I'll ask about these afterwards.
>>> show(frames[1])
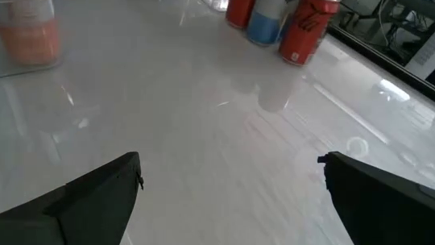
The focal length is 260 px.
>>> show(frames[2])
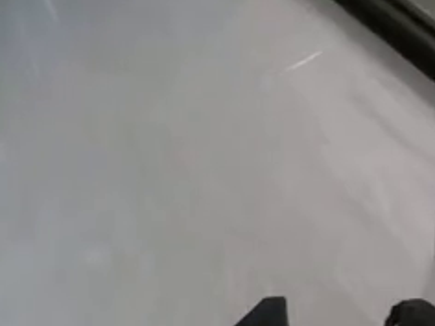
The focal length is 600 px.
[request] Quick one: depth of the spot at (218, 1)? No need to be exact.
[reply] 37 cm
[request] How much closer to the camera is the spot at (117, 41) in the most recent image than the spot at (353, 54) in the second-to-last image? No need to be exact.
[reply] 25 cm
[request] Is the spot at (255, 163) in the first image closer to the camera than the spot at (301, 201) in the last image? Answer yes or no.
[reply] no
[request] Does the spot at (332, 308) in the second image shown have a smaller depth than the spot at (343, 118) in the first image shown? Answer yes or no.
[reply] yes
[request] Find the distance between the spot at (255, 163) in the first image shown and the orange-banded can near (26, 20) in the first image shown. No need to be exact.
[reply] 31 cm
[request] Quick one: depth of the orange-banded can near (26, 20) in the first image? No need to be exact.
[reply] 28 cm
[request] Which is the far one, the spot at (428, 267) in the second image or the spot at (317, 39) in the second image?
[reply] the spot at (317, 39) in the second image
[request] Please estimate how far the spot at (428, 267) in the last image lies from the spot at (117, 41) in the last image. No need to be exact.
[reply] 21 cm
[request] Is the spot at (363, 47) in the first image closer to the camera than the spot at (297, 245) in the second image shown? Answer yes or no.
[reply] no
